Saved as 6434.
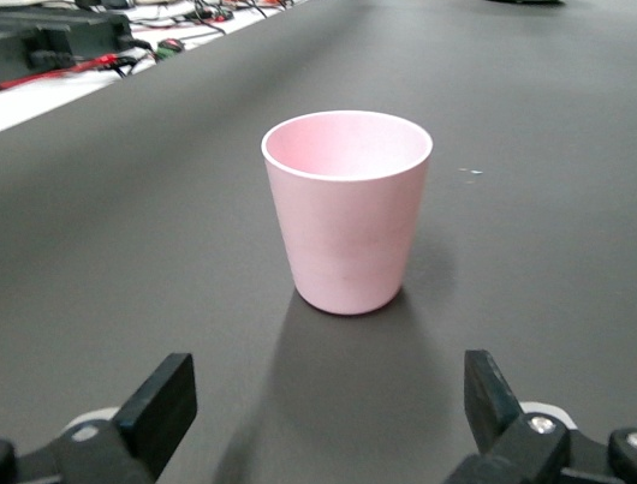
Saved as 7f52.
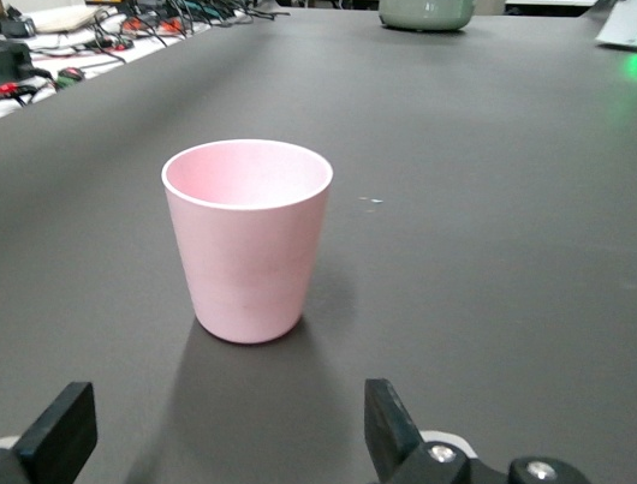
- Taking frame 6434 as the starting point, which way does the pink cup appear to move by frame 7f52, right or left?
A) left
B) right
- A
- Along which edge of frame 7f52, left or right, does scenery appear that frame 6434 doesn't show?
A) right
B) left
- A
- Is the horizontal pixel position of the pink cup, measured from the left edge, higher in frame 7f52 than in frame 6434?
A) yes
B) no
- B
